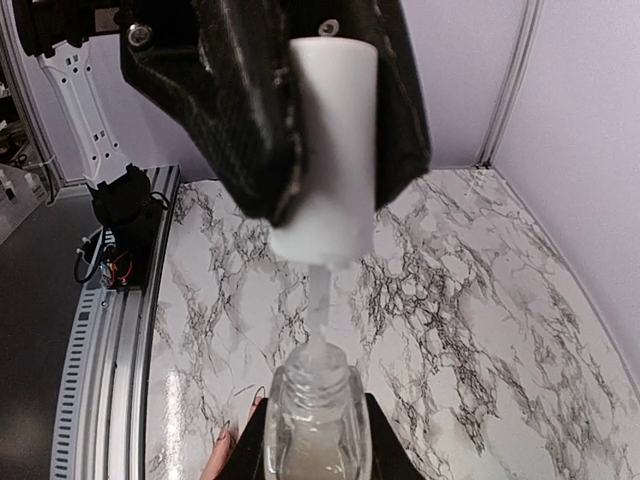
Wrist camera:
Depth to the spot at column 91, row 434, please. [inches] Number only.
12.2
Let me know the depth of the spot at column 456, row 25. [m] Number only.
0.547
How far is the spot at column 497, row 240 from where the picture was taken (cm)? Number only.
56.7
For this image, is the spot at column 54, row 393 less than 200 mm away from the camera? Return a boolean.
false
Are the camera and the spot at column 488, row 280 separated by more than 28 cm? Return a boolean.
true
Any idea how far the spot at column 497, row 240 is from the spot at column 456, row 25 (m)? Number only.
0.424
